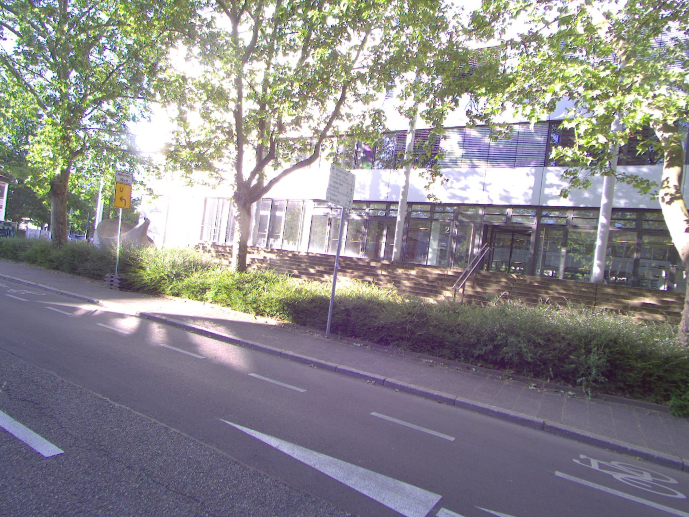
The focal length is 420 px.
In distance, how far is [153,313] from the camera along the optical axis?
9711mm

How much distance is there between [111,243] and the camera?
46.8 ft

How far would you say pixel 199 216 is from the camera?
3062cm

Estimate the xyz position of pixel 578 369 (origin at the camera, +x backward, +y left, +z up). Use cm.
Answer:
(-704, -382, -174)

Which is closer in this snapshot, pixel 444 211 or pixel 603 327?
pixel 603 327

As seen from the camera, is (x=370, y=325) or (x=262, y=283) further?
(x=262, y=283)

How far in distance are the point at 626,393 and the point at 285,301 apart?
686 centimetres

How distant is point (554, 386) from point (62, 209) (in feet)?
59.4

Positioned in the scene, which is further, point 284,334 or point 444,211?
point 444,211

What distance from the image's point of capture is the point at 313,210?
25.9 meters

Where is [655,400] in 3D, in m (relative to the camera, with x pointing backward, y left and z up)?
(-6.58, -4.72, -2.08)

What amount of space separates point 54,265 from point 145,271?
5469 millimetres

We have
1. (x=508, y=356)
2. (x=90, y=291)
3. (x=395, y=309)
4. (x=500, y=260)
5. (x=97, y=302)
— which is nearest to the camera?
(x=508, y=356)

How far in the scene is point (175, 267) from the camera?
12.9m

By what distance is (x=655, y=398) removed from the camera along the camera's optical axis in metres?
6.59

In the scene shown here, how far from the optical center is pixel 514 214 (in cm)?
2238

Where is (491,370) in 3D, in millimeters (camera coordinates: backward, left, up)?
(-7669, -2625, -1936)

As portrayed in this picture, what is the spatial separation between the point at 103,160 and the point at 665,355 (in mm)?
20984

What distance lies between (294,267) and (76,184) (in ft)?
33.5

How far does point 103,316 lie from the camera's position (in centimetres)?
902

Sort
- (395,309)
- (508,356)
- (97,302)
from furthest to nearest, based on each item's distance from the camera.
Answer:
(97,302)
(395,309)
(508,356)

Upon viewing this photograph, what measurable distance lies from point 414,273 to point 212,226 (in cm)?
1436

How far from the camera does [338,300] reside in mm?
10139
